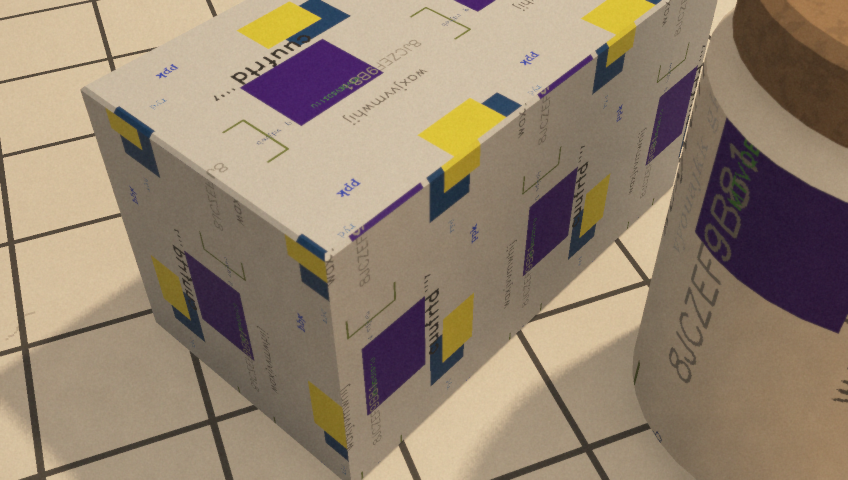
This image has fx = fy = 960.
Along the camera's viewing axis, pixel (x=279, y=407) is 210 mm out.
Along the camera's viewing axis, pixel (x=675, y=319) is 186 mm out.
Along the camera's viewing axis, pixel (x=838, y=111) is 135 mm out.
Along the camera's viewing axis, pixel (x=674, y=170) is 266 mm out.
Along the camera's viewing axis, pixel (x=396, y=113) is 180 mm out.
Along the camera's viewing axis, pixel (x=231, y=18) is 203 mm out.
